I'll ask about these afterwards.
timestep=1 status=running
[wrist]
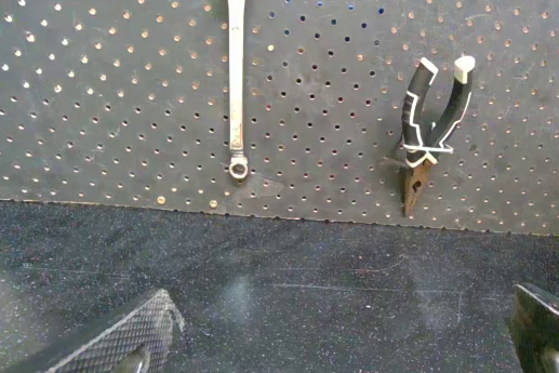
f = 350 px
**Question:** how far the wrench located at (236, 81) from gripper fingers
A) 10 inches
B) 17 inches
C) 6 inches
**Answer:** A) 10 inches

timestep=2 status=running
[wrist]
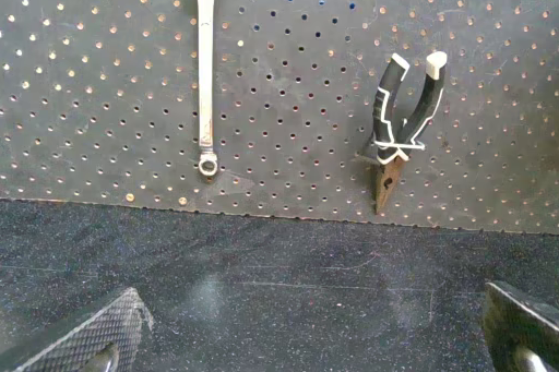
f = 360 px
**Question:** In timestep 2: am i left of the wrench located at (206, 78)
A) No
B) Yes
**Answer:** A) No

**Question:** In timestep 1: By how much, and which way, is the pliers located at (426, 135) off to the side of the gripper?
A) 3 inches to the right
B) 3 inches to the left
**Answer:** A) 3 inches to the right

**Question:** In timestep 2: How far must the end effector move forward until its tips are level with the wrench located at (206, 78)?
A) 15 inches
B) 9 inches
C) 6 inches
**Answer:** B) 9 inches

